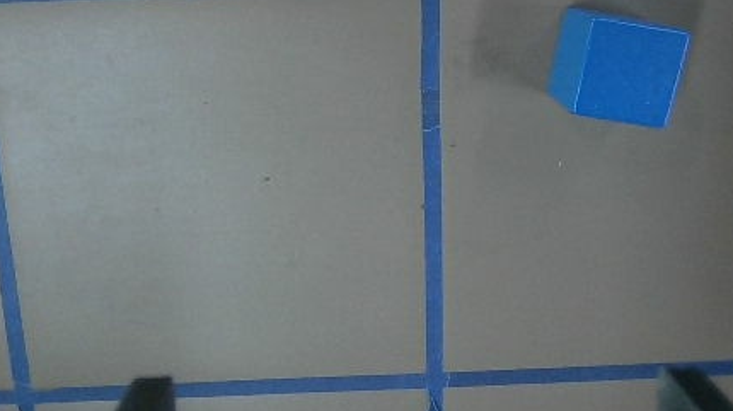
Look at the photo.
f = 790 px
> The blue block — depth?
Looks like 38.3cm.
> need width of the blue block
My estimate is 6.3cm.
